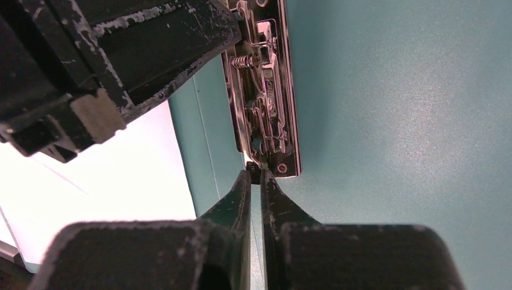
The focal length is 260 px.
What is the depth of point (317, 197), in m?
0.151
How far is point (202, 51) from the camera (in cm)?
10.2
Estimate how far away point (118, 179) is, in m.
0.188
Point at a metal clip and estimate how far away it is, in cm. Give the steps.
Pixel: (256, 60)
Endpoints: (228, 91), (292, 85)
Size in pixels = sqrt((292 - 228)^2 + (91 - 85)^2) = 64 px
Physical size: about 3.2 cm
Depth = focal length * physical size / size in pixels = 260 * 3.2 / 64 = 13.0 cm
